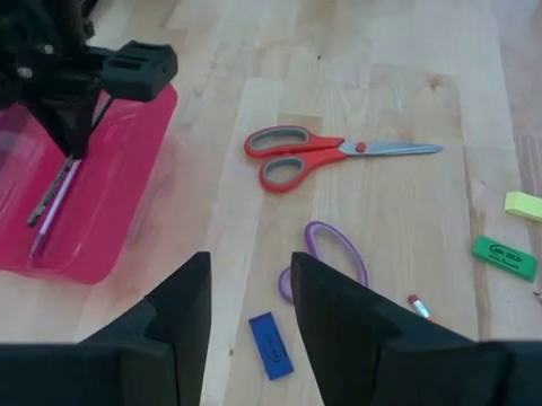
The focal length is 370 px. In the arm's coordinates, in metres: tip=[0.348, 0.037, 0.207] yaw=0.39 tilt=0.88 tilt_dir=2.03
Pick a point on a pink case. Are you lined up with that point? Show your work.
Pink case: pixel (49, 203)
Where the gripper would land, going straight down: (258, 363)
Offset right in the image ≈ -0.203 m
Offset up in the image ≈ 0.153 m
Image right, in the arm's axes = (cos(yaw), sin(yaw)) = (cos(0.39), sin(0.39)) = (0.925, 0.380)
Image up, in the arm's axes = (-sin(yaw), cos(yaw)) = (-0.380, 0.925)
Move = offset right · image right + offset up · image up = -0.203 · (0.925, 0.380) + 0.153 · (-0.380, 0.925) = (-0.246, 0.064) m
Target = tip + move = (0.348, 0.037) + (-0.246, 0.064) = (0.102, 0.101) m
Distance to move = √((-0.246)² + 0.064²) = 0.254 m
Lined up (within 0.02 m)? 0.254 ≥ 0.02, so no
